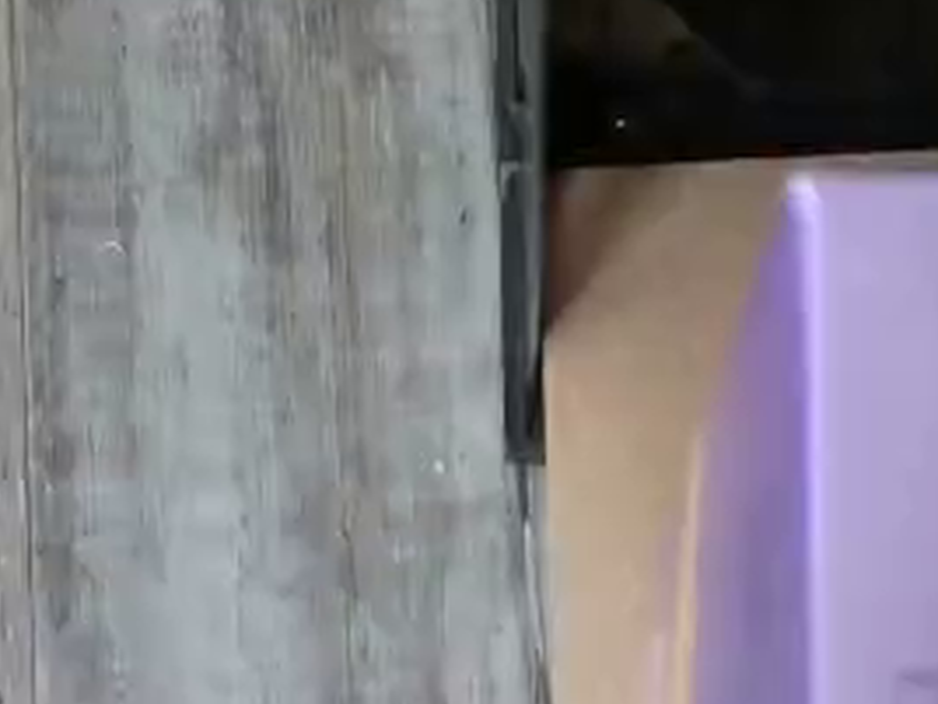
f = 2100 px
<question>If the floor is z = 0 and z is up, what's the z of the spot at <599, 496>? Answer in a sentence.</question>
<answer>Its height is 3in.</answer>
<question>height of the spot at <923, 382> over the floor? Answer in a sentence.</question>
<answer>Its height is 11in.</answer>
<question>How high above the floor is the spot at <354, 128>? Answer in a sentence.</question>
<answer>It's 0in up.</answer>
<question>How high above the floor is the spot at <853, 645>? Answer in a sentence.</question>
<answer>Its height is 11in.</answer>
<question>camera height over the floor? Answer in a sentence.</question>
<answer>The camera is at 15in.</answer>
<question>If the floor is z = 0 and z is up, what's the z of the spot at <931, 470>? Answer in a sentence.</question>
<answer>It's 11in up.</answer>
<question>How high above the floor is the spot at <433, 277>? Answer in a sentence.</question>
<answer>Its height is 0in.</answer>
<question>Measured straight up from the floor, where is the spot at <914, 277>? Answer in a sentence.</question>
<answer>It's 11in up.</answer>
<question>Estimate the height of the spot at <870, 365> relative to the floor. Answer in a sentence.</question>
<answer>It's 11in up.</answer>
